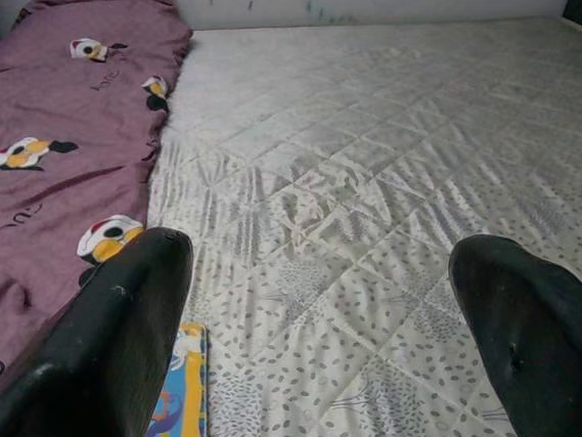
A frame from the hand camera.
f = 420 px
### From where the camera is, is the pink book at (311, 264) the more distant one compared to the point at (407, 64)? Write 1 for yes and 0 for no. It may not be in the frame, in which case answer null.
null

